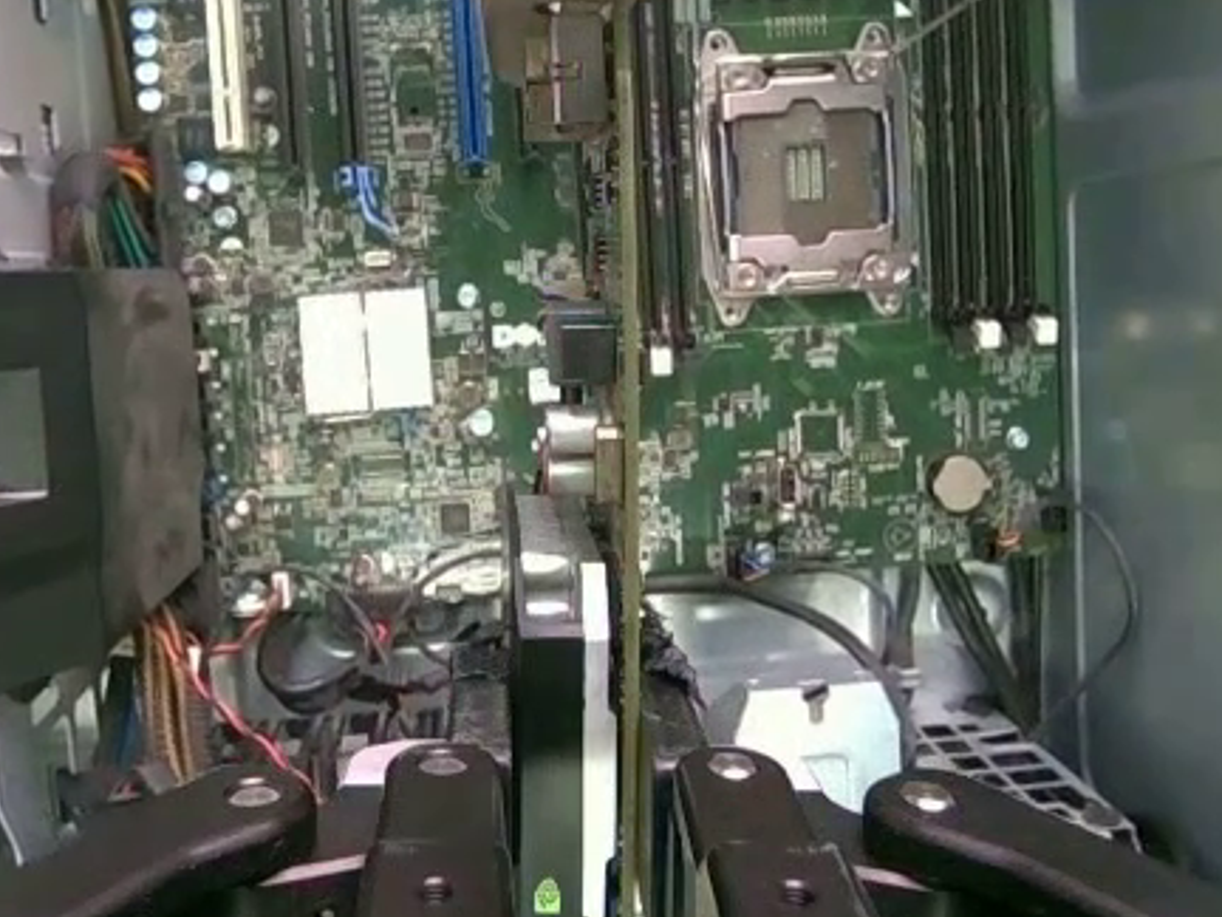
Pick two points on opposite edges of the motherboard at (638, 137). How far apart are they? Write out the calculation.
Physical span ~ 31.1 cm
Opposite edges: (159, 169), (1049, 110)
Span in the image = sqrt((1049 - 159)**2 + (169 - 110)**2) = 892 px
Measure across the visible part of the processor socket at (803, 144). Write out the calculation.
Physical span ~ 8.3 cm
Opposite edges: (800, 54), (808, 292)
Span in the image = sqrt((808 - 800)**2 + (292 - 54)**2) = 238 px
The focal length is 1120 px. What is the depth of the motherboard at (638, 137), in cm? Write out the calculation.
Depth = focal length * physical span / span in the image = 1120 * 31.1 / 892 = 39.0 cm
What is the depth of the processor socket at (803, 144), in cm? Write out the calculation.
Depth = focal length * physical span / span in the image = 1120 * 8.3 / 238 = 39.1 cm
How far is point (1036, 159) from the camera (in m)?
0.395
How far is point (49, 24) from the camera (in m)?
0.331
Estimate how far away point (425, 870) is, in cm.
8.5
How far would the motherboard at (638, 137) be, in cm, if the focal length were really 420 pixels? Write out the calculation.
Depth = focal length * physical span / span in the image = 420 * 31.1 / 892 = 14.6 cm
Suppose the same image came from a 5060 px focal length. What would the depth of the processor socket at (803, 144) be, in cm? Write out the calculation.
Depth = focal length * physical span / span in the image = 5060 * 8.3 / 238 = 176.5 cm
